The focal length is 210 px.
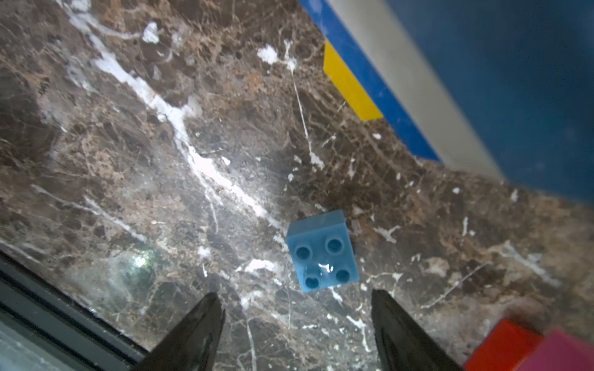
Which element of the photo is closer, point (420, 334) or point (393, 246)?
point (420, 334)

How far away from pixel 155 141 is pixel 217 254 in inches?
2.94

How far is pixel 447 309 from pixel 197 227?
16.5 centimetres

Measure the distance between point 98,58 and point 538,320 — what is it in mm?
293

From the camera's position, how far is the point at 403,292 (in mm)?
130

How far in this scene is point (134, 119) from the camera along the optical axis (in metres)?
0.121

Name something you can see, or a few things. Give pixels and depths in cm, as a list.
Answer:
- small light blue brick (322,250): 10.8 cm

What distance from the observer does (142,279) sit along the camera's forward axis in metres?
0.149

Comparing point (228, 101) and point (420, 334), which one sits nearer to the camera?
point (420, 334)

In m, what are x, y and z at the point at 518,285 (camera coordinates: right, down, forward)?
(0.130, 0.055, 0.122)

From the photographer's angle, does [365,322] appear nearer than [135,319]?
Yes

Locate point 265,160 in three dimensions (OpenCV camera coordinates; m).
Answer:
(-0.017, -0.013, 0.119)

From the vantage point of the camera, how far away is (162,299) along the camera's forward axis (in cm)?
15.1

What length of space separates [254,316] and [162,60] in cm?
15.9

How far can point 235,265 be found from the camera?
13.8cm

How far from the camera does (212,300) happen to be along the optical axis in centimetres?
8.9

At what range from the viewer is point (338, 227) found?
10.4cm

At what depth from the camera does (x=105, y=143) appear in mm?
127
